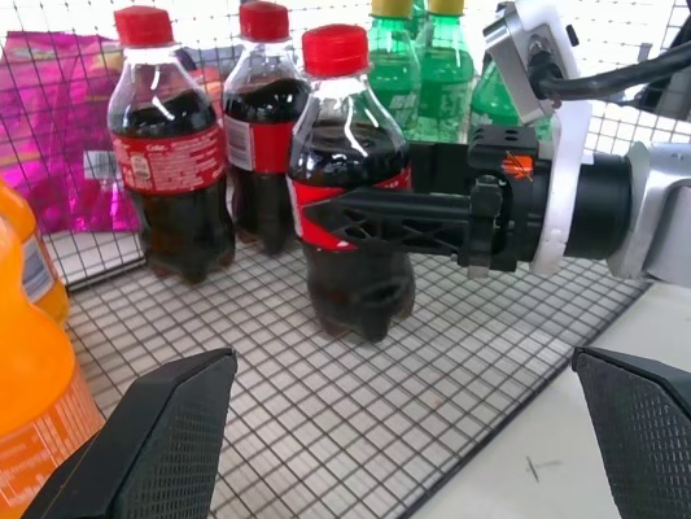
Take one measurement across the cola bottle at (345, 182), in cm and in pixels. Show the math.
Real span: about 5.8 cm
Endpoints: (291, 185), (409, 180)
Span in pixels = sqrt((409 - 291)^2 + (185 - 180)^2) = 118 px
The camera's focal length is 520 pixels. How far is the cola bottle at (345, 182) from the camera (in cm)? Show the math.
Distance from the camera = focal length * real span / span in pixels = 520 * 5.8 / 118 = 25.6 cm
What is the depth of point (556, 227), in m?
0.213
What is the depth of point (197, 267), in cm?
33.0
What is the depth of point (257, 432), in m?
0.250
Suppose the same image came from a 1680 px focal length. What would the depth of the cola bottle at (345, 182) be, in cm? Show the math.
Distance from the camera = focal length * real span / span in pixels = 1680 * 5.8 / 118 = 82.6 cm
